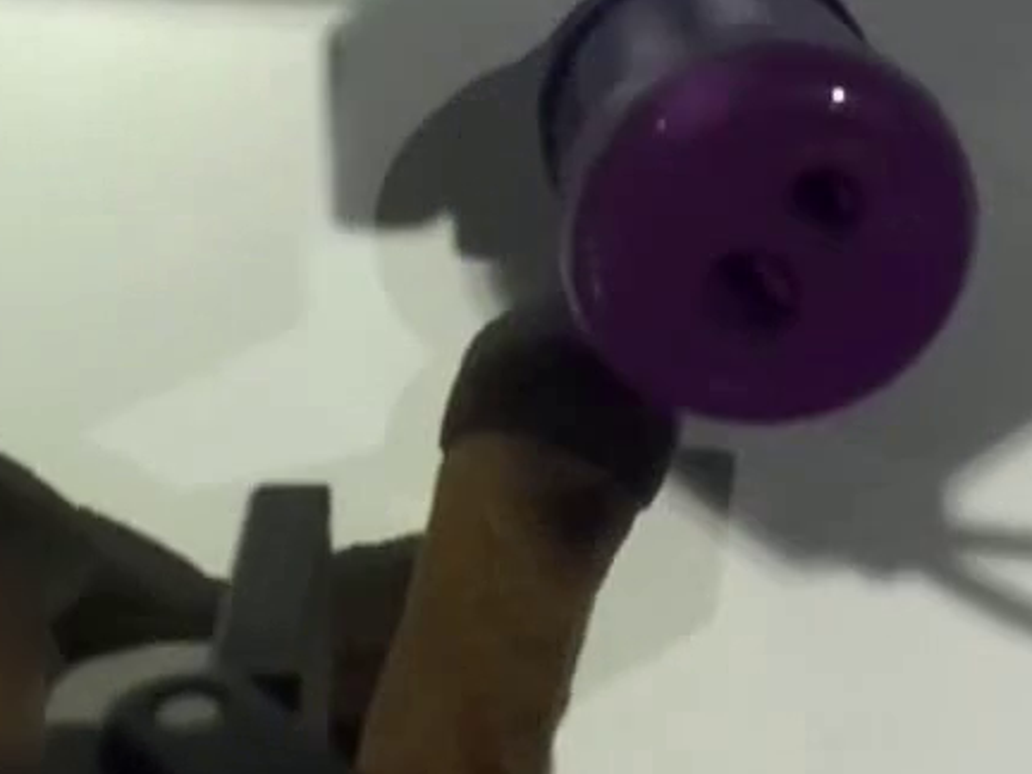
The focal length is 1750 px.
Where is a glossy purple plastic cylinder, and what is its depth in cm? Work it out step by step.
Location: (770, 228)
Opposite edges: (588, 334), (883, 55)
Size in the image = sqrt((883 - 588)^2 + (334 - 55)^2) = 406 px
Physical size ≈ 4.2 cm
Distance from the camera = focal length * physical size / size in the image = 1750 * 4.2 / 406 = 18.1 cm
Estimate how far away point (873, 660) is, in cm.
27.5
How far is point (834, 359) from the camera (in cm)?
18.9
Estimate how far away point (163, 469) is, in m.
0.263
